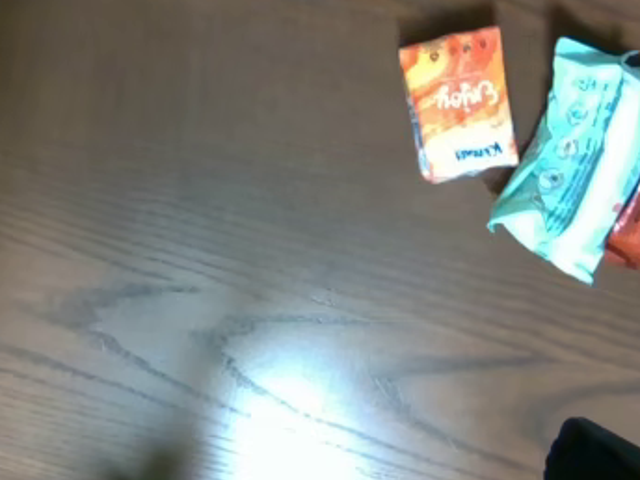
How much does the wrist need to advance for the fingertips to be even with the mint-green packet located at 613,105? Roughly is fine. 9 in.
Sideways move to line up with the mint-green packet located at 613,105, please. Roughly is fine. Right: 7 in.
